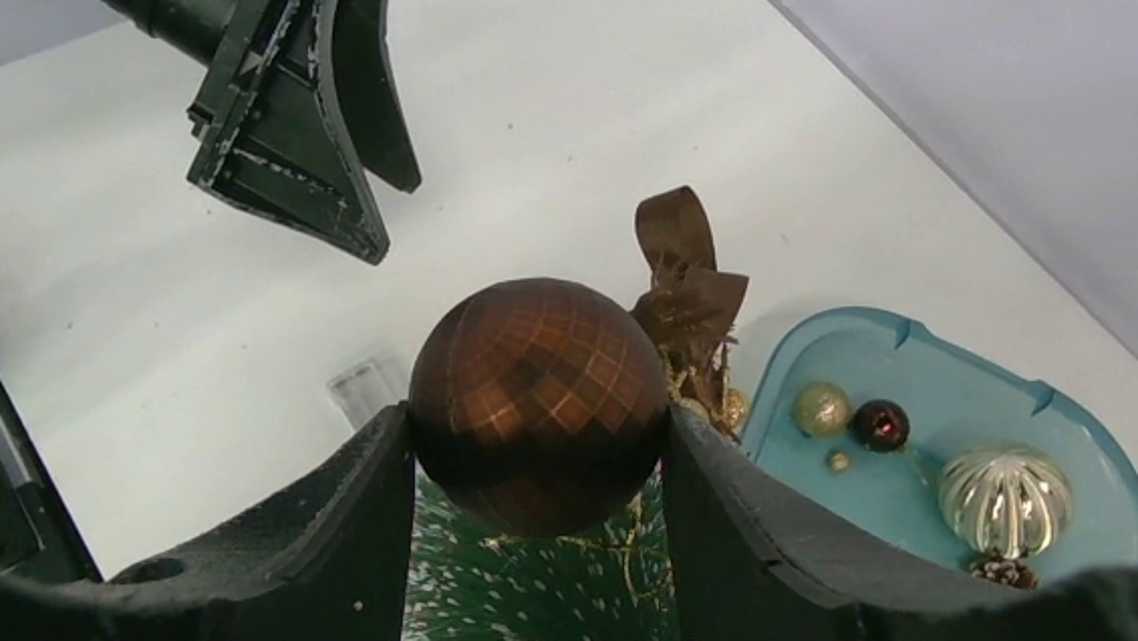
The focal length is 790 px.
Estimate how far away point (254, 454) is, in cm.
49.6
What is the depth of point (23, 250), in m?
0.53
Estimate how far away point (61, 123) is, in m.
0.58
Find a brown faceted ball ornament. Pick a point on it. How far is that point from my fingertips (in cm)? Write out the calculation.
Where the fingertips would meet: at (540, 422), depth ≈ 14.9 cm
Brown faceted ball ornament: at (540, 383), depth ≈ 13.2 cm
Ahead = object depth - fingertip depth = 13.2 - 14.9 = -1.7 cm
Right of the fingertips ≈ 0.0 cm
Down from the fingertips ≈ -0.8 cm
Total distance = √(ahead² + right² + down²) = √((-1.7)² + 0.0² + (-0.8)²) = 1.9 cm
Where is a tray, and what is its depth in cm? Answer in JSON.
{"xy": [961, 400], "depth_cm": 52.6}
